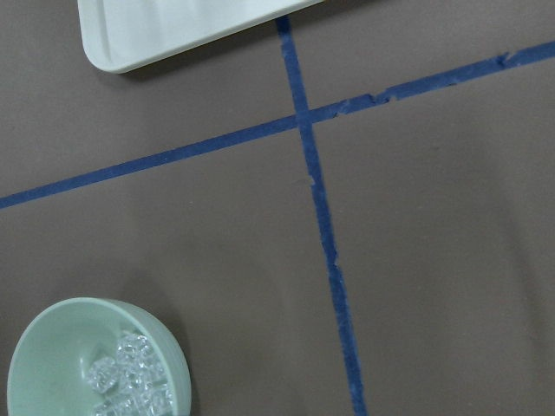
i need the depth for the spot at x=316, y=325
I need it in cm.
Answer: Approx. 27.6 centimetres.
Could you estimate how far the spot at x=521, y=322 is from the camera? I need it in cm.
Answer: Approx. 24.0 centimetres.
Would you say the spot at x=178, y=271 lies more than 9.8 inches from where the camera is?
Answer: Yes.
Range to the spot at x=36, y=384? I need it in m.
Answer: Approx. 0.296 metres.
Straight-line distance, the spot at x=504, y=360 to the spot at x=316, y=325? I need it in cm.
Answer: Approx. 11.6 centimetres.
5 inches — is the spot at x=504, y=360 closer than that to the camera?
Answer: No.
